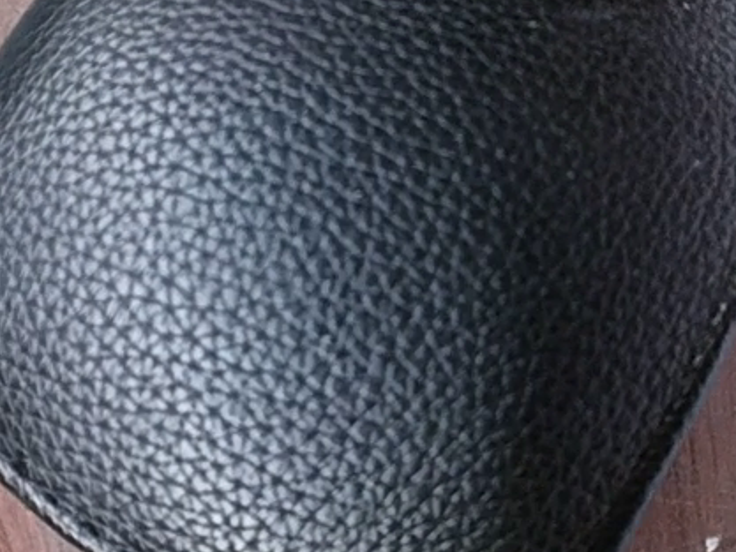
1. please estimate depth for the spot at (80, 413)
around 62 millimetres
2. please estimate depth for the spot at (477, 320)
around 66 millimetres
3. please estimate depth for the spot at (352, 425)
around 63 millimetres
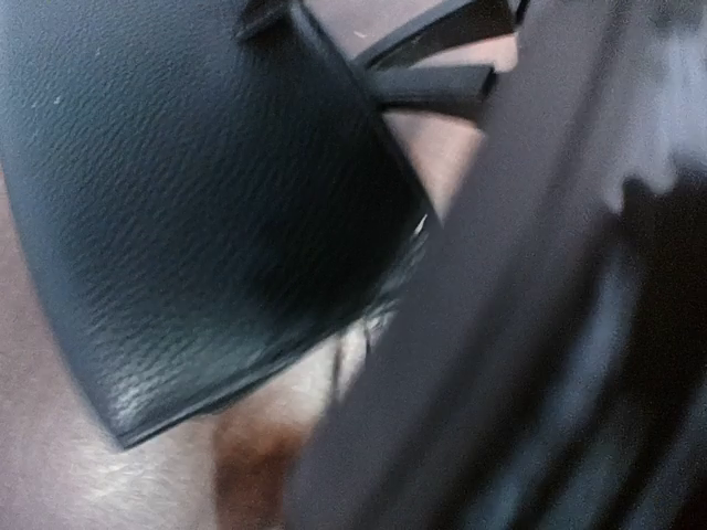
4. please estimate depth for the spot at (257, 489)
around 98 millimetres
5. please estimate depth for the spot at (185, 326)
around 86 millimetres
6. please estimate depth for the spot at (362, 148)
around 98 millimetres
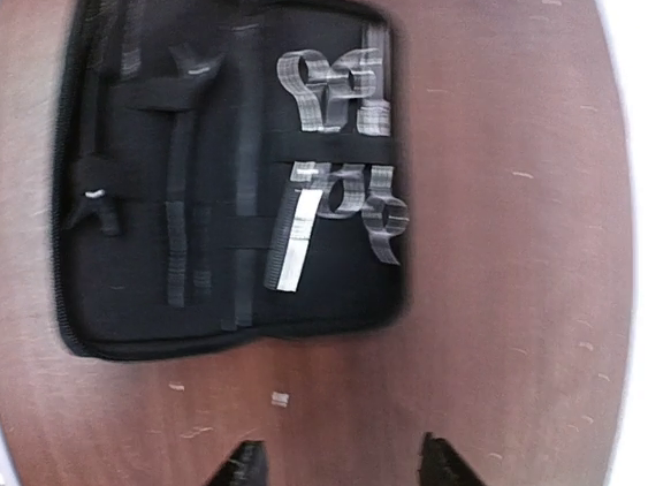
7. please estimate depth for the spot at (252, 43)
around 209 millimetres
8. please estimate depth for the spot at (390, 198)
around 242 millimetres
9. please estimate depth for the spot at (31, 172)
around 171 millimetres
